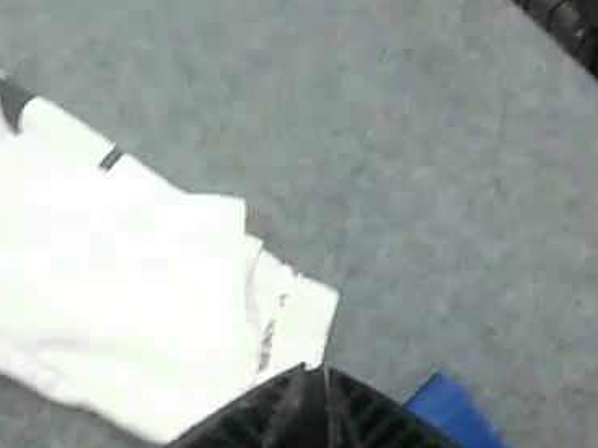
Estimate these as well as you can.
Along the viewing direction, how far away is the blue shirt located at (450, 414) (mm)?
319
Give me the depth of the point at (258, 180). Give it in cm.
34.5
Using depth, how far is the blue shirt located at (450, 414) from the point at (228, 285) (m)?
0.114
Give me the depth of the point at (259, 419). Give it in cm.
11.5
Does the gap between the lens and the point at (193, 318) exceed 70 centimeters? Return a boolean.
False
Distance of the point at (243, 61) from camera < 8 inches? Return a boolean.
False
